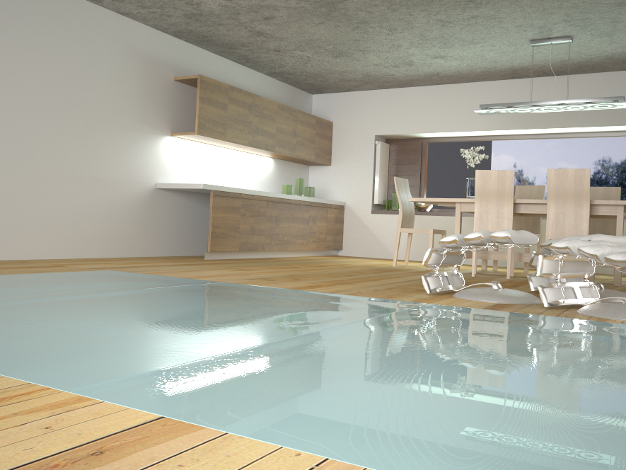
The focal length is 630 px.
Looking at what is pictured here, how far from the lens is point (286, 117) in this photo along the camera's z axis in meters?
8.33

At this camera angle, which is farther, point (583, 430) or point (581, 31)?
point (581, 31)

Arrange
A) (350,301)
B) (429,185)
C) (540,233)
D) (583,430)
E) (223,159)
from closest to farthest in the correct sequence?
(583,430), (350,301), (540,233), (223,159), (429,185)

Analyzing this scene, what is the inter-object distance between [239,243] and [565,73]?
453 cm

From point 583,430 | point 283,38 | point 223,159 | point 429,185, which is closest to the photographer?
point 583,430

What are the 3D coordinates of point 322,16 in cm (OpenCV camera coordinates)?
(9, -212, 605)

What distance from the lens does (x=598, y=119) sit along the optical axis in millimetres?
7631

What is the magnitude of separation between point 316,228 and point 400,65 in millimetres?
2434

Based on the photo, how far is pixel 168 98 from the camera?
6915 millimetres

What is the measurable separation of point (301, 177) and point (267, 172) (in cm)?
92

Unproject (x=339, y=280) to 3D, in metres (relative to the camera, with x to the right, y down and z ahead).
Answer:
(0.20, 0.35, 4.79)

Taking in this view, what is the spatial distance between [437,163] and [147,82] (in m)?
4.37

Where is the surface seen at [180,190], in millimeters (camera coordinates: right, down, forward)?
(-1479, -500, 6960)

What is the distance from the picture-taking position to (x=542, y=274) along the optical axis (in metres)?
3.51

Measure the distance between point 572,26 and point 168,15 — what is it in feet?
13.0

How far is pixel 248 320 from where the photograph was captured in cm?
258

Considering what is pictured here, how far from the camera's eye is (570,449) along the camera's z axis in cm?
118

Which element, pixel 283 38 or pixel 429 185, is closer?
pixel 283 38

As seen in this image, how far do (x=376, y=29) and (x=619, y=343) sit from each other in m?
4.70

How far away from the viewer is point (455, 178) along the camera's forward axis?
8.95 meters

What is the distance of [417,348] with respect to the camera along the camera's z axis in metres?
2.13

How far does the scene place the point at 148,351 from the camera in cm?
188

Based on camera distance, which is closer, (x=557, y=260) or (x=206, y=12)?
(x=557, y=260)
